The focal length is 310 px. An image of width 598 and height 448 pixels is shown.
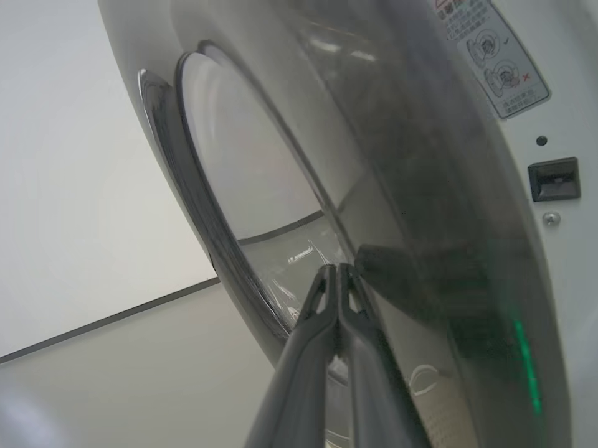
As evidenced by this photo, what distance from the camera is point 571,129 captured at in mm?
118

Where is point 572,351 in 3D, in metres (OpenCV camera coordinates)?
(0.155, 0.073, 0.157)

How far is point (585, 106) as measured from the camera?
10.8cm

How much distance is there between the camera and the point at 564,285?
5.94 inches

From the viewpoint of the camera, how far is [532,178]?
142 mm

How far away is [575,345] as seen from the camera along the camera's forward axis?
153 mm

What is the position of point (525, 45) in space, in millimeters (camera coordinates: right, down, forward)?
(95, -75, 117)

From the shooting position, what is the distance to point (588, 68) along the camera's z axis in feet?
0.326

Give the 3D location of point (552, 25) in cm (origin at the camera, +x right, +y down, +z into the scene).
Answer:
(9.6, -7.6, 10.4)

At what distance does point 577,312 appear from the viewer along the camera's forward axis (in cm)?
14.8

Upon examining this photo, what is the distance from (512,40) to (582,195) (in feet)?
0.252

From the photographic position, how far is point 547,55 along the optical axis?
0.111 m

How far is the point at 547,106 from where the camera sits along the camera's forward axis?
0.401 ft
